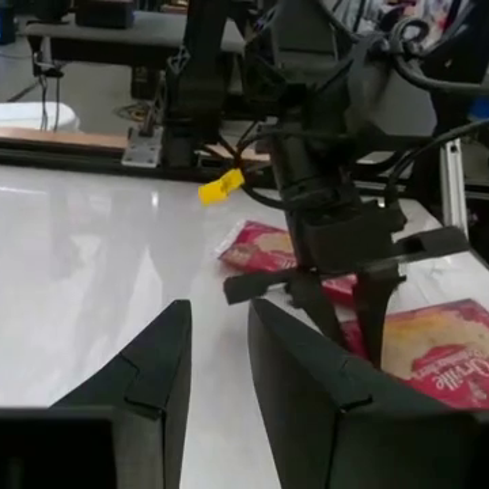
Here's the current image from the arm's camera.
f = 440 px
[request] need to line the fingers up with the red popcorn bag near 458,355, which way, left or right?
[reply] Right
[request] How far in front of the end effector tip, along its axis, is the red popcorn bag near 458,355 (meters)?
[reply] 0.210 m
